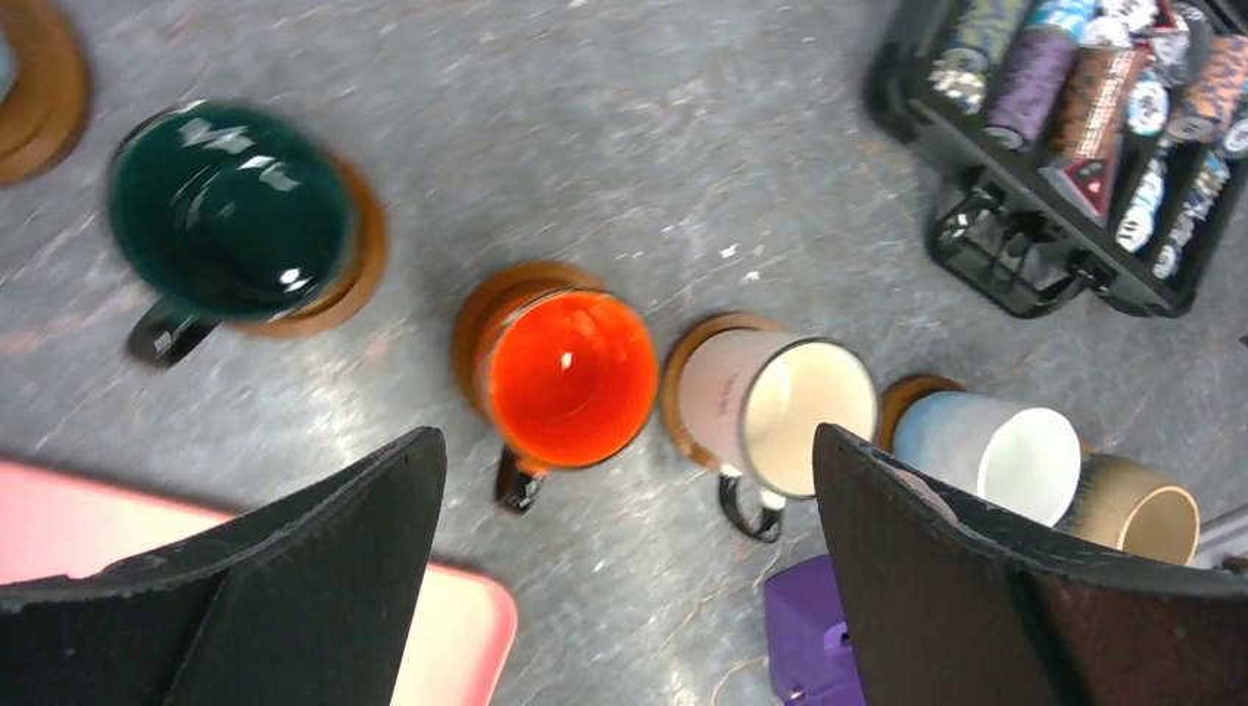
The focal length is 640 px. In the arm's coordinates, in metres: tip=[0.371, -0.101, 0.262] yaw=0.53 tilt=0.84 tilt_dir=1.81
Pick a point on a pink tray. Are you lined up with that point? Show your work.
Pink tray: pixel (80, 522)
Going straight down, the gripper lands at: (519, 364)
Offset right in the image ≈ -0.216 m
Offset up in the image ≈ -0.081 m
Image right, in the arm's axes = (cos(yaw), sin(yaw)) = (cos(0.53), sin(0.53)) = (0.863, 0.506)
Image up, in the arm's axes = (-sin(yaw), cos(yaw)) = (-0.506, 0.863)
Move = offset right × image right + offset up × image up = -0.216 × (0.863, 0.506) + (-0.081) × (-0.506, 0.863) = (-0.145, -0.179) m
Goal = tip + move = (0.371, -0.101) + (-0.145, -0.179) = (0.226, -0.280) m
Distance to move = √((-0.145)² + (-0.179)²) = 0.230 m
Lined up (within 0.02 m)? 0.230 ≥ 0.02, so no
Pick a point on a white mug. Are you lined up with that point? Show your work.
White mug: pixel (1020, 462)
Going straight down, the gripper lands at: (519, 364)
Offset right in the image ≈ 0.348 m
Offset up in the image ≈ -0.081 m
Image right, in the arm's axes = (cos(yaw), sin(yaw)) = (cos(0.53), sin(0.53)) = (0.863, 0.506)
Image up, in the arm's axes = (-sin(yaw), cos(yaw)) = (-0.506, 0.863)
Move = offset right × image right + offset up × image up = 0.348 × (0.863, 0.506) + (-0.081) × (-0.506, 0.863) = (0.341, 0.106) m
Goal = tip + move = (0.371, -0.101) + (0.341, 0.106) = (0.712, 0.005) m
Distance to move = √(0.341² + 0.106²) = 0.357 m
Lined up (within 0.02 m)? 0.357 ≥ 0.02, so no
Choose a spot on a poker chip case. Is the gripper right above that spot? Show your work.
Poker chip case: pixel (1020, 243)
Going straight down, the gripper lands at: (519, 364)
Offset right in the image ≈ 0.381 m
Offset up in the image ≈ 0.075 m
Image right, in the arm's axes = (cos(yaw), sin(yaw)) = (cos(0.53), sin(0.53)) = (0.863, 0.506)
Image up, in the arm's axes = (-sin(yaw), cos(yaw)) = (-0.506, 0.863)
Move = offset right × image right + offset up × image up = 0.381 × (0.863, 0.506) + 0.075 × (-0.506, 0.863) = (0.291, 0.258) m
Goal = tip + move = (0.371, -0.101) + (0.291, 0.258) = (0.662, 0.157) m
Distance to move = √(0.291² + 0.258²) = 0.389 m
Lined up (within 0.02 m)? 0.389 ≥ 0.02, so no
